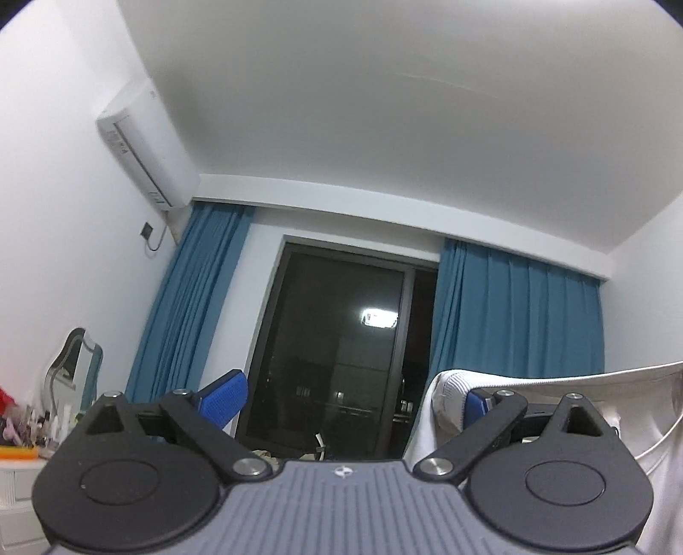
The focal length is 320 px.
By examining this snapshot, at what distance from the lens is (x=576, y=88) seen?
0.907m

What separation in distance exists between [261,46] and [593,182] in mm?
1908

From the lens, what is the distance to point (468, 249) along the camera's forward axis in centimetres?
204.1

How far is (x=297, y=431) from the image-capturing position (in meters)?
1.834

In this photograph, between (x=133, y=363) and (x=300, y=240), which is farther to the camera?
(x=300, y=240)

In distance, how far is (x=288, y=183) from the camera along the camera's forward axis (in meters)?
2.041

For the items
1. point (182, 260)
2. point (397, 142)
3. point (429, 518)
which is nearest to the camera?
point (429, 518)

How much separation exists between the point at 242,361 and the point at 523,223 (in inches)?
81.62

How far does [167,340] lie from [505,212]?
7.584ft

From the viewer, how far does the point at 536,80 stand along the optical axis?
967mm

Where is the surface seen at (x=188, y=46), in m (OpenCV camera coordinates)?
(-0.752, -1.211, 1.029)

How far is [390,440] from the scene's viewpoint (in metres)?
1.829

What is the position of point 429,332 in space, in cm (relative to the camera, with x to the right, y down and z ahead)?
(54.8, 21.7, 206.3)

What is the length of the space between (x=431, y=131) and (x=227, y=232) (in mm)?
1438

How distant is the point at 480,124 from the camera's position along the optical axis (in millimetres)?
1313

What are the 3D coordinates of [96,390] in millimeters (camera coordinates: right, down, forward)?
(-1360, 494, 1308)

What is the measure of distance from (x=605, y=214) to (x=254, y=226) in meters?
2.457

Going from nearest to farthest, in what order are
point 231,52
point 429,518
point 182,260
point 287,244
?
point 429,518 < point 231,52 < point 182,260 < point 287,244

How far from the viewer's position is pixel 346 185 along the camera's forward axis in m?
2.003

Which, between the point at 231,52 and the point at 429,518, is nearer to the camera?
the point at 429,518

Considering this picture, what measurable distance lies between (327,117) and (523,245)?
149.2 cm

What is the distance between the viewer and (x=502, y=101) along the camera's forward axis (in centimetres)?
114.3
